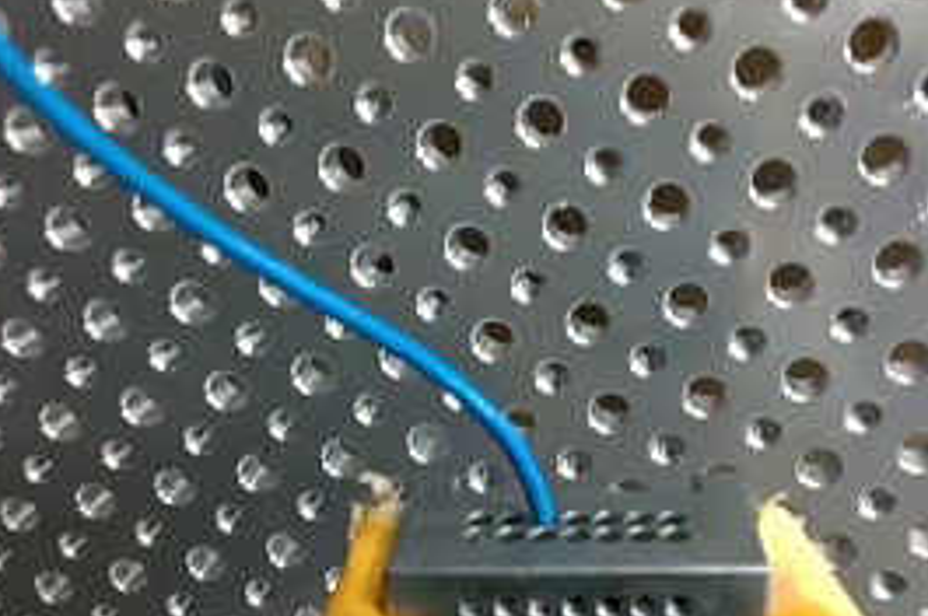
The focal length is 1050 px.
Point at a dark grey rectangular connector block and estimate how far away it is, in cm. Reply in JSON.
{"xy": [628, 582], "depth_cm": 11.0}
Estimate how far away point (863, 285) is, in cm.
20.3
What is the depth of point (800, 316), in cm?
20.7
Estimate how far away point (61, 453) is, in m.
0.238
